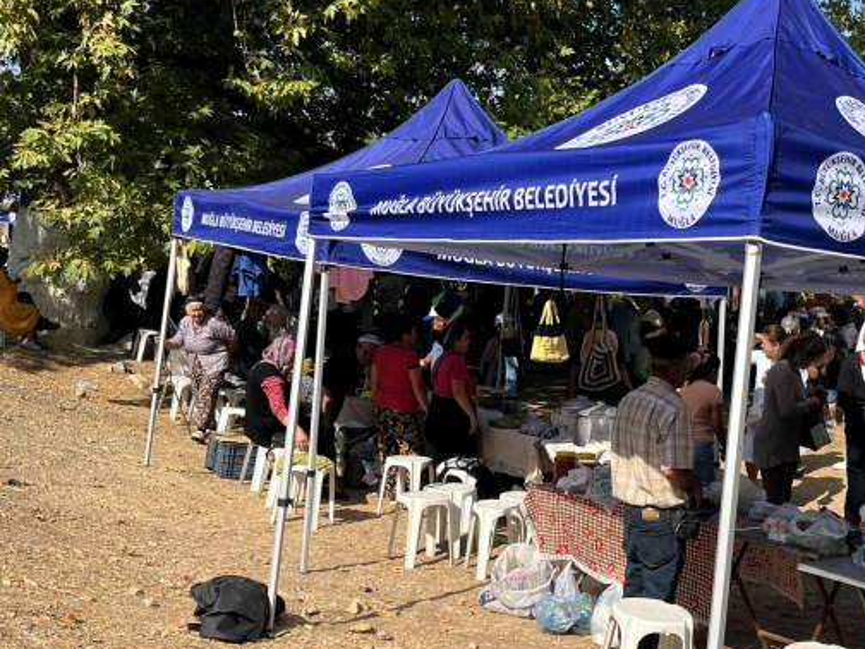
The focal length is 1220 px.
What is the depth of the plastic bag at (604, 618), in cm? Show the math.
Opposite edges: (618, 583), (593, 642)
Physical size ≈ 36.8 cm
Apparent size = √((618 - 593)² + (642 - 583)²) = 64 px
Depth = focal length · physical size / apparent size = 1220 · 36.8 / 64 = 701.5 cm
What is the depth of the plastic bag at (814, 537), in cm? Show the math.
Opposite edges: (788, 535), (848, 535)
Physical size ≈ 31.0 cm
Apparent size = 848 - 788 = 60 px
Depth = focal length · physical size / apparent size = 1220 · 31.0 / 60 = 630.3 cm
